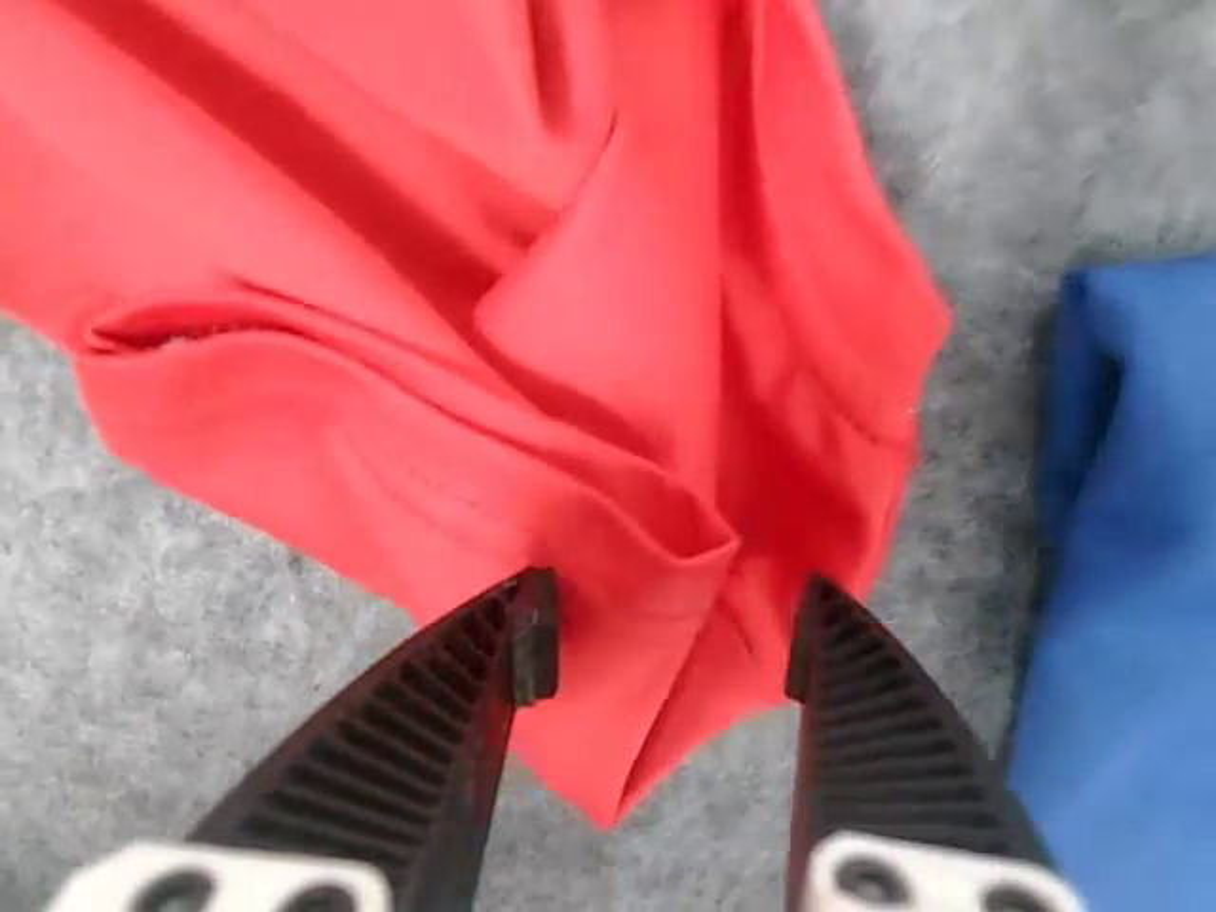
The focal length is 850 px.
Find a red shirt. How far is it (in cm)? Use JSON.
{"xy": [462, 293], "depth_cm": 14.8}
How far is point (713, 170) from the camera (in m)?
0.146
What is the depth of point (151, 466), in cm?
15.6
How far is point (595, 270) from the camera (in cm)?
14.6
